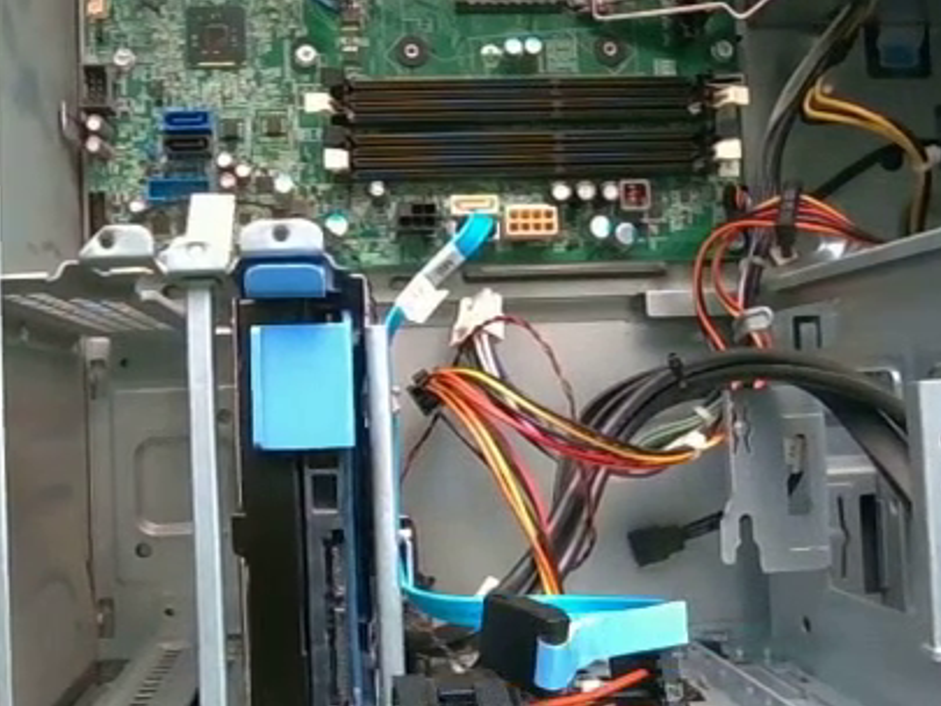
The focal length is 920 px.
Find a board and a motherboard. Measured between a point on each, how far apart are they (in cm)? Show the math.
Board: at (217, 26), depth ~ 33.8 cm
Motherboard: at (345, 33), depth ~ 34.2 cm
Difference across the image ~ 4.7 cm
Depth difference = 34.2 - 33.8 = 0.4 cm
Distance = sqrt(difference across the image**2 + depth difference**2) = sqrt(4.7**2 + 0.4**2) = 4.7 cm
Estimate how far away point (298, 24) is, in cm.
34.1
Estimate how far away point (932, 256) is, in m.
0.242
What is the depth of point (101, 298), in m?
0.238
